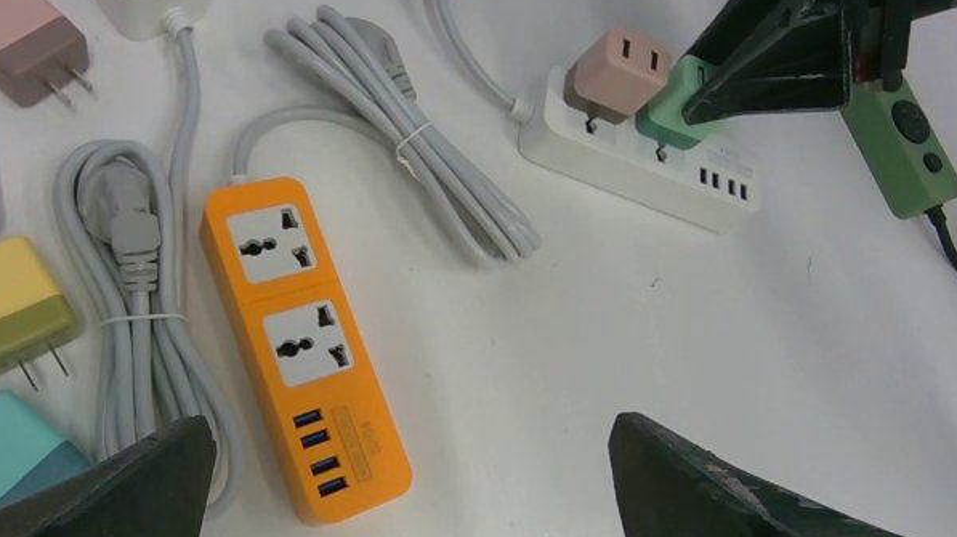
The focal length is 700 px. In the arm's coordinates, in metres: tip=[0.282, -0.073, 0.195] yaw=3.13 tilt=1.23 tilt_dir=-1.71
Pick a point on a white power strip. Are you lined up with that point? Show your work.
White power strip: pixel (699, 185)
Going straight down, the gripper lands at: (294, 498)
Error right in the picture ≈ 0.234 m
Error up in the picture ≈ 0.189 m
Picture right, in the arm's axes = (cos(yaw), sin(yaw)) = (cos(3.13), sin(3.13)) = (-1.000, 0.012)
Picture up, in the arm's axes = (-sin(yaw), cos(yaw)) = (-0.012, -1.000)
Move = error right · picture right + error up · picture up = 0.234 · (-1.000, 0.012) + 0.189 · (-0.012, -1.000) = (-0.236, -0.186) m
Target = tip + move = (0.282, -0.073) + (-0.236, -0.186) = (0.046, -0.259) m
Length of the move = √((-0.236)² + (-0.186)²) = 0.300 m
Lined up (within 0.02 m)? 0.300 ≥ 0.02, so no
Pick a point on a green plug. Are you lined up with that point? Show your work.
Green plug: pixel (661, 124)
Going straight down, the gripper lands at: (294, 498)
Error right in the picture ≈ 0.197 m
Error up in the picture ≈ 0.212 m
Picture right, in the arm's axes = (cos(yaw), sin(yaw)) = (cos(3.13), sin(3.13)) = (-1.000, 0.012)
Picture up, in the arm's axes = (-sin(yaw), cos(yaw)) = (-0.012, -1.000)
Move = error right · picture right + error up · picture up = 0.197 · (-1.000, 0.012) + 0.212 · (-0.012, -1.000) = (-0.200, -0.210) m
Target = tip + move = (0.282, -0.073) + (-0.200, -0.210) = (0.082, -0.283) m
Length of the move = √((-0.200)² + (-0.210)²) = 0.290 m
Lined up (within 0.02 m)? 0.290 ≥ 0.02, so no
